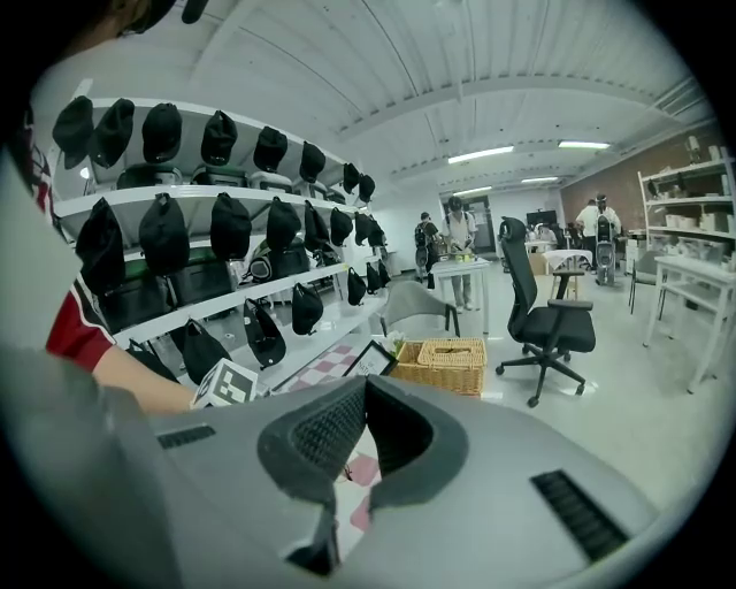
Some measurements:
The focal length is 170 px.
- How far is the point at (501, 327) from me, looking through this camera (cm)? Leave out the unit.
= 168.5
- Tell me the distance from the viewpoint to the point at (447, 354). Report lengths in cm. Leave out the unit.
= 42.9
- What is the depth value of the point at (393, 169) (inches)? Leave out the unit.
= 136.8
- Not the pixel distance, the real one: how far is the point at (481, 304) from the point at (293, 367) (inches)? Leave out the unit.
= 104.6
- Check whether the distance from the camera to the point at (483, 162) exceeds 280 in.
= no
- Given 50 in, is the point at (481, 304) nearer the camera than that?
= no
